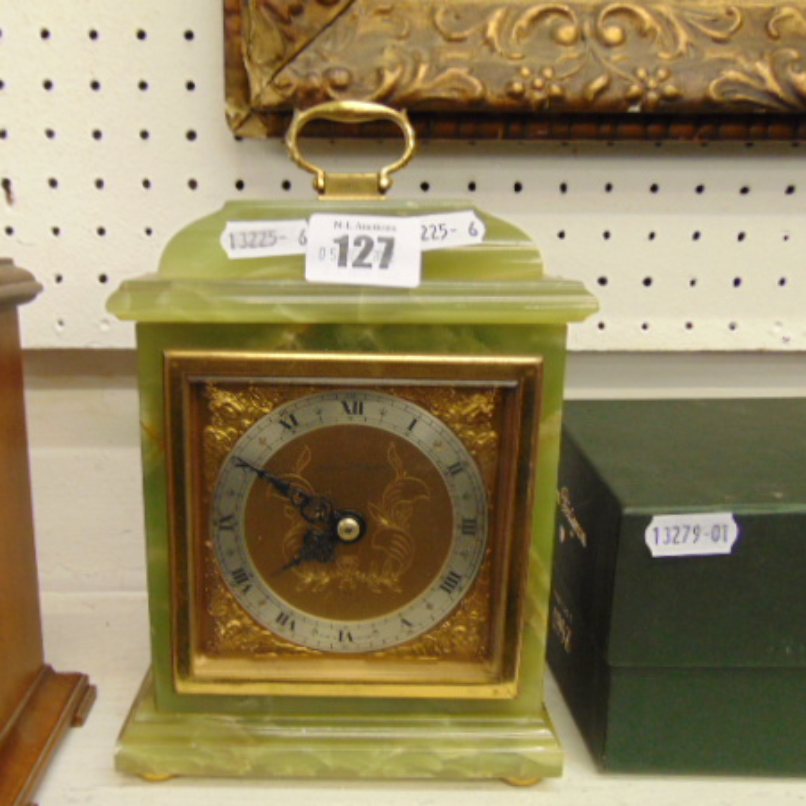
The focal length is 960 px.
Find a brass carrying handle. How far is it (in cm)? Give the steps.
Location: (351, 179)
Opposite edges: (286, 143), (411, 154)
Span in pixels = √((411 − 286)² + (154 − 143)²) = 125 px
Real span ≈ 4.0 cm
Distance from the camera = focal length × real span ÷ span in pixels = 960 × 4.0 ÷ 125 = 30.7 cm
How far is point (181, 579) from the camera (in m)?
0.309
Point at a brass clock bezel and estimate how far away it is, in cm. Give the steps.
Location: (390, 662)
Opposite edges: (172, 526), (529, 533)
Span in pixels = √((529 − 172)² + (533 − 526)²) = 357 px
Real span ≈ 11.4 cm
Distance from the camera = focal length × real span ÷ span in pixels = 960 × 11.4 ÷ 357 = 30.7 cm
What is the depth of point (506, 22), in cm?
35.8
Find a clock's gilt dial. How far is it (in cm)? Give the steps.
Location: (349, 520)
Opposite edges: (213, 524), (485, 517)
Span in pixels = √((485 − 213)² + (524 − 517)²) = 272 px
Real span ≈ 8.6 cm
Distance from the camera = focal length × real span ÷ span in pixels = 960 × 8.6 ÷ 272 = 30.4 cm
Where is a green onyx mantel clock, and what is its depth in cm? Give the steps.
Location: (345, 488)
Opposite edges: (340, 772), (361, 108)
Span in pixels = √((361 − 340)² + (772 − 108)²) = 664 px
Real span ≈ 21.0 cm
Distance from the camera = focal length × real span ÷ span in pixels = 960 × 21.0 ÷ 664 = 30.4 cm
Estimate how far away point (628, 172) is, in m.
0.392
